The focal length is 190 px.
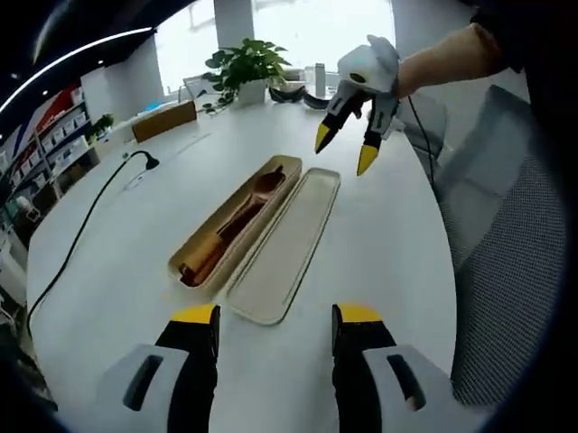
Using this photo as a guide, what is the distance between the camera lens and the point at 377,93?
0.658ft

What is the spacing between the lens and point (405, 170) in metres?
0.306

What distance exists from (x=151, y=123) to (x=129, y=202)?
21.93 inches

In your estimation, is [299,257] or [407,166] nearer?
[299,257]

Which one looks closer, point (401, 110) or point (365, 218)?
point (365, 218)

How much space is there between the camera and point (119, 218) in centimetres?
24.8

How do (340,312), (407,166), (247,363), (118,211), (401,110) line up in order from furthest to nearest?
(401,110)
(407,166)
(118,211)
(247,363)
(340,312)

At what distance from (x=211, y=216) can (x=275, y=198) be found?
0.079 m

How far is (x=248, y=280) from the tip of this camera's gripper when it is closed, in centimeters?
5.3

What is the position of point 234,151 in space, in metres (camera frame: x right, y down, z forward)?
(-0.102, -0.145, 0.383)

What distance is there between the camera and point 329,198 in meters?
0.250

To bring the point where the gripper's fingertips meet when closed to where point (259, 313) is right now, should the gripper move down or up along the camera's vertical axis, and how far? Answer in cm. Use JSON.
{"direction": "down", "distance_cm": 2.9}

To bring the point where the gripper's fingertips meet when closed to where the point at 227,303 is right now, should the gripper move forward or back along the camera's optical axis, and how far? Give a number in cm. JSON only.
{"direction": "forward", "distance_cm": 2.8}

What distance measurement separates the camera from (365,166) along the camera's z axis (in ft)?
0.789

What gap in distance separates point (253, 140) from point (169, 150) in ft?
0.838

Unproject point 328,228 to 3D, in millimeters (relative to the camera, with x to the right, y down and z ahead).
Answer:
(52, 11, 212)

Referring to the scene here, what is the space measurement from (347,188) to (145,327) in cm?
30.6

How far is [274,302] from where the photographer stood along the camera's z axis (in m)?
0.152

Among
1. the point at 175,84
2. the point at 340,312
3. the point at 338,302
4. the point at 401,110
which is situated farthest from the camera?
the point at 175,84

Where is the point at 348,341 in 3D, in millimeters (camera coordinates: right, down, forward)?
(28, 51, 64)

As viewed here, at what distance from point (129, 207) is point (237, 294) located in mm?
280

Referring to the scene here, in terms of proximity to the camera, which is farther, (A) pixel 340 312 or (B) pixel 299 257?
(B) pixel 299 257

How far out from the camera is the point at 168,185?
0.307m

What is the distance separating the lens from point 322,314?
14.3 centimetres

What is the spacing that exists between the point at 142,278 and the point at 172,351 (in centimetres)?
16.7

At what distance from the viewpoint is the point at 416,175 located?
0.959 ft

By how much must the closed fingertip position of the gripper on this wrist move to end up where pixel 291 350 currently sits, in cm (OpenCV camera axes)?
(1.0, 5.2, -0.2)
